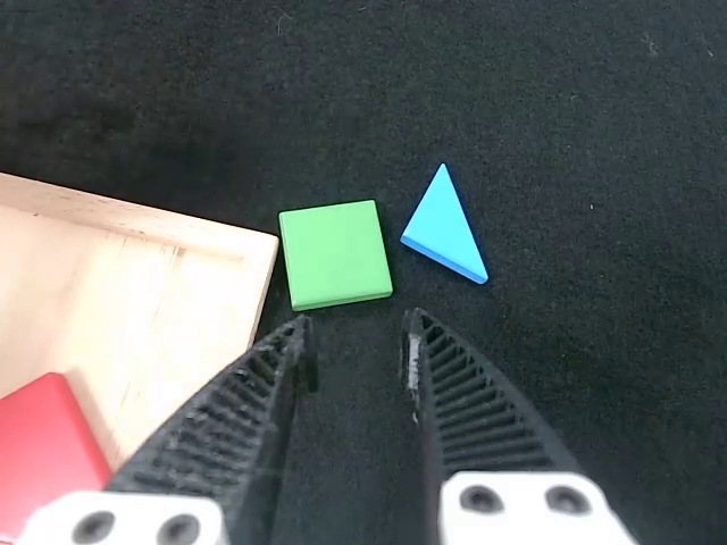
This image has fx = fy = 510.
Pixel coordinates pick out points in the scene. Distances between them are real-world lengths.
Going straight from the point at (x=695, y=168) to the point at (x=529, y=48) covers 8 centimeters.
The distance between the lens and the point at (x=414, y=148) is 21 centimeters.
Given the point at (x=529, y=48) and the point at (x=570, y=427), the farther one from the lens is the point at (x=529, y=48).
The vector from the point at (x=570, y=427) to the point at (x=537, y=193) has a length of 9 centimeters.
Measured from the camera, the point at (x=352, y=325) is 18 centimeters away.
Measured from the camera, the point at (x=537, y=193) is 20 centimeters away.
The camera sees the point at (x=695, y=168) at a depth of 21 centimeters.
